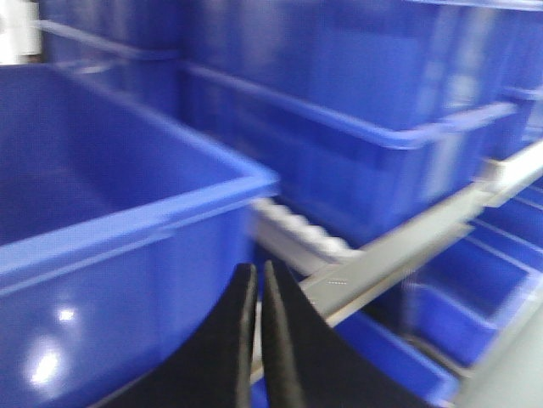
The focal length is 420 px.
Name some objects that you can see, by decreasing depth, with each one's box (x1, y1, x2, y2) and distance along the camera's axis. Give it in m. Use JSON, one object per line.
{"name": "blue plastic bin", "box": [504, 12, 543, 89], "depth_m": 0.764}
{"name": "blue plastic bin", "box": [37, 21, 179, 115], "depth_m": 0.763}
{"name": "blue plastic bin", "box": [180, 63, 512, 245], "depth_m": 0.572}
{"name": "metal shelf rail", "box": [254, 140, 543, 379], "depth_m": 0.559}
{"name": "blue plastic bin", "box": [183, 0, 523, 130], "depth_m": 0.488}
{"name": "blue plastic bin", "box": [0, 65, 276, 408], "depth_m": 0.269}

